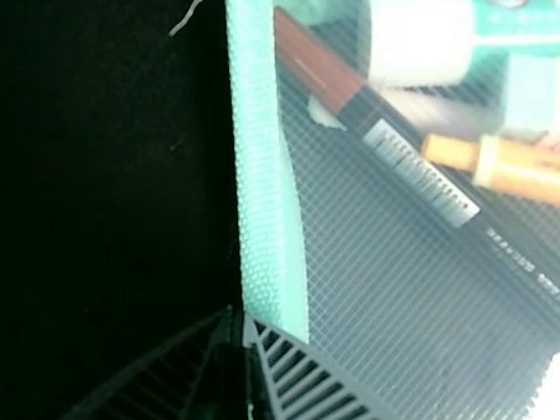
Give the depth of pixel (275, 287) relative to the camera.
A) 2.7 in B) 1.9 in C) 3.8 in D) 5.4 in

D

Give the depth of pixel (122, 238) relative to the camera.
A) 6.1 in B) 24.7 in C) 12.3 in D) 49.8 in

A

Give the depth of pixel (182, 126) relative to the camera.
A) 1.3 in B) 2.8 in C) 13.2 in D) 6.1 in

D

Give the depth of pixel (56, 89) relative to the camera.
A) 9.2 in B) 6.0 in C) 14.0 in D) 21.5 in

B

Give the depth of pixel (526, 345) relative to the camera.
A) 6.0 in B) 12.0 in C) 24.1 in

A

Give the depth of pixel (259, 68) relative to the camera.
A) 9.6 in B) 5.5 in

B

